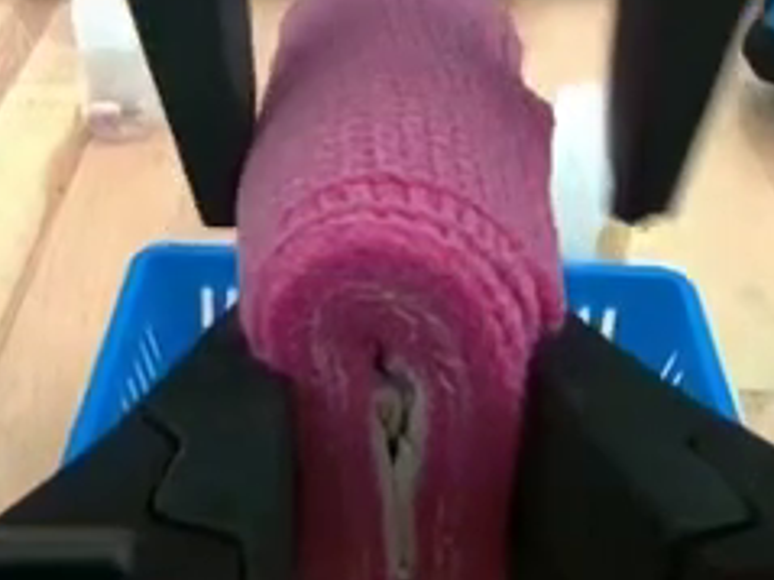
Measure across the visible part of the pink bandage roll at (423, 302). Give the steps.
Physical size ~ 2.7 cm
Edges: (238, 302), (565, 302)
Apparent size = 565 - 238 = 327 px
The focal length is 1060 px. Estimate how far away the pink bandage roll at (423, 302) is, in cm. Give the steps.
Distance = focal length * physical size / apparent size = 1060 * 2.7 / 327 = 8.8 cm
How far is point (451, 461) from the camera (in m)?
0.08
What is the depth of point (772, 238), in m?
0.38
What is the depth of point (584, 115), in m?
0.37
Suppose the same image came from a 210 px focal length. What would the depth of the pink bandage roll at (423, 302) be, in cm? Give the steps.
Distance = focal length * physical size / apparent size = 210 * 2.7 / 327 = 1.7 cm
